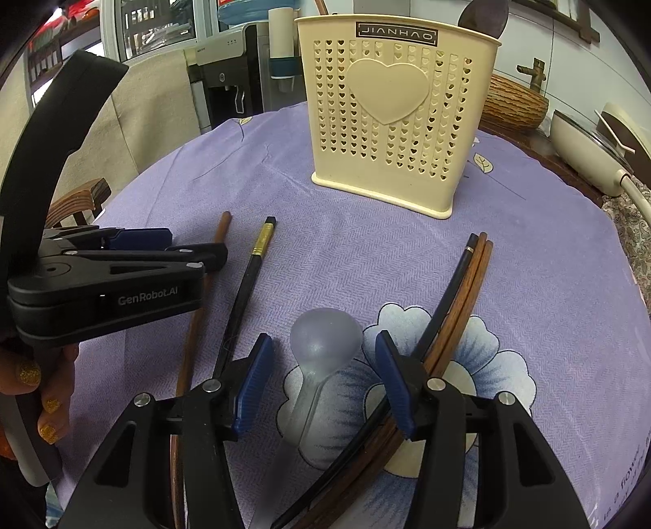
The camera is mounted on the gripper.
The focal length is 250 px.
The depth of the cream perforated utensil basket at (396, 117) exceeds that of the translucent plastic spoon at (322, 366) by 0.03 metres.
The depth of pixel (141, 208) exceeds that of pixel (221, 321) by 0.08 metres.
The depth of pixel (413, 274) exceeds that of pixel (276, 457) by 0.06 metres.
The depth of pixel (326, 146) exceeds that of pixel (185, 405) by 0.13 metres.
